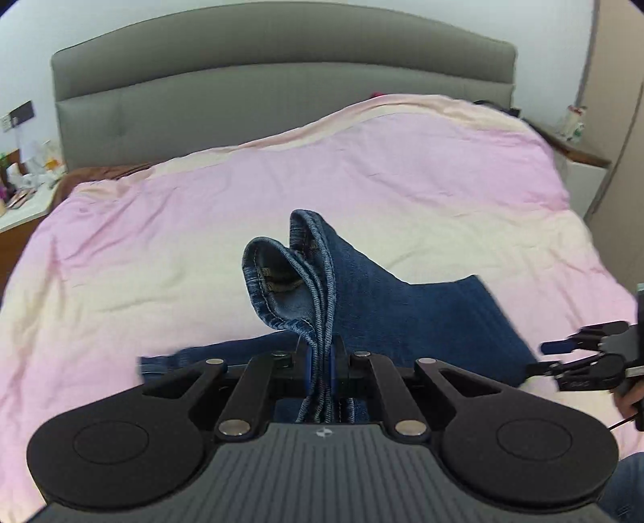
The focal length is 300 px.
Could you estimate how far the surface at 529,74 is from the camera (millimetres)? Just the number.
1055
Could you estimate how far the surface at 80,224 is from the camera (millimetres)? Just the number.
528
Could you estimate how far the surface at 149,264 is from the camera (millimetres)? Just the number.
482
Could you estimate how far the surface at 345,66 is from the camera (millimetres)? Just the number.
849
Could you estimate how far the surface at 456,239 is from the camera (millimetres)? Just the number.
574
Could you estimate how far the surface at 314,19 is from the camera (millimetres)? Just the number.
744
